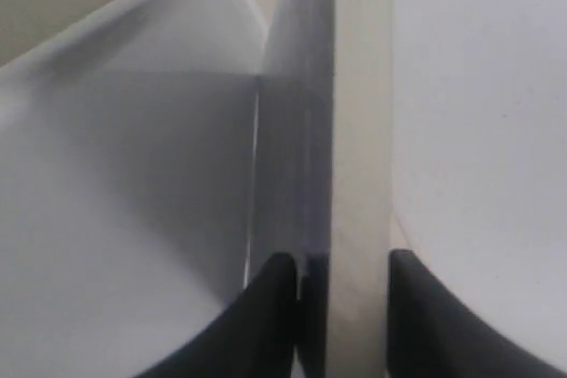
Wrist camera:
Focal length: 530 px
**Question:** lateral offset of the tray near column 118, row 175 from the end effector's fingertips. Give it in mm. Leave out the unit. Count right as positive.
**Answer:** -104

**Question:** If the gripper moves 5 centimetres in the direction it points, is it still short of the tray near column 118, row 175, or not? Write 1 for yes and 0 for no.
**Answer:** 1

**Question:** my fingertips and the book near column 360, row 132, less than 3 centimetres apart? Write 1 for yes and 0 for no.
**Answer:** 0

